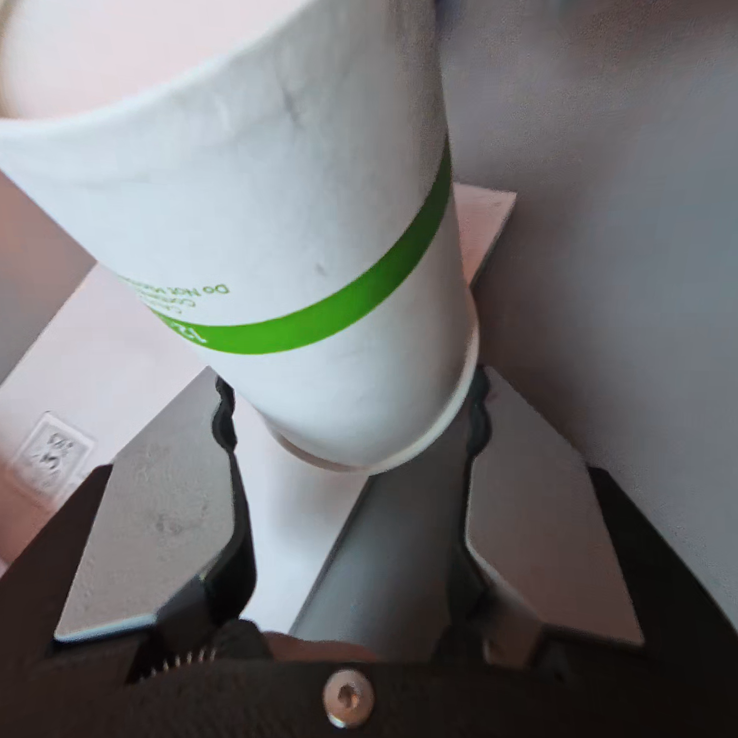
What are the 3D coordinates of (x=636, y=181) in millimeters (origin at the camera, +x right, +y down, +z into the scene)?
(115, -79, 196)

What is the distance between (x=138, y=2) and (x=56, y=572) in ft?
0.26

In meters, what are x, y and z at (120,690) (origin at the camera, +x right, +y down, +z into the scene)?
(-0.031, 0.041, 0.049)

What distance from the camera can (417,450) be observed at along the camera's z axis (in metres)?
0.13

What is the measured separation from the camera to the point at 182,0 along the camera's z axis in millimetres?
52

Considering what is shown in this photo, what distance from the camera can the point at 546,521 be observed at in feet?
0.25

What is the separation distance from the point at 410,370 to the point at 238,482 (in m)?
0.04

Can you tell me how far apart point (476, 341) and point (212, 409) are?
0.08m

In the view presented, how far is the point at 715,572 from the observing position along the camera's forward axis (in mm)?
129

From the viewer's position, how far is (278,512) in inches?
6.22

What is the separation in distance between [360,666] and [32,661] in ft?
0.14

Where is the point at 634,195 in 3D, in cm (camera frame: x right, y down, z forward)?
(11.3, -7.2, 19.3)

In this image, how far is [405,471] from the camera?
0.16m

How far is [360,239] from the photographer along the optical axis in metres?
0.06

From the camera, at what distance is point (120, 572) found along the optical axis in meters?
0.06

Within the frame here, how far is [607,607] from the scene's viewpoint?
0.06 metres
